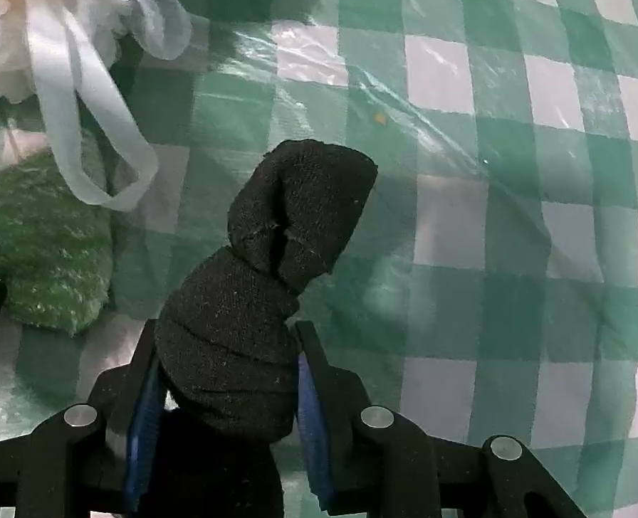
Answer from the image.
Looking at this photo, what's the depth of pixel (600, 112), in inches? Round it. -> roughly 7in
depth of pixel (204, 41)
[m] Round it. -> roughly 0.16m
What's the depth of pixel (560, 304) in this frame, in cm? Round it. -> roughly 16cm
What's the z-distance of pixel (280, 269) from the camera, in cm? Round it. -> roughly 10cm
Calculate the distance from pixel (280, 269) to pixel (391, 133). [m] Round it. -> roughly 0.09m
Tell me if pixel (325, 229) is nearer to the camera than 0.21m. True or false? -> true
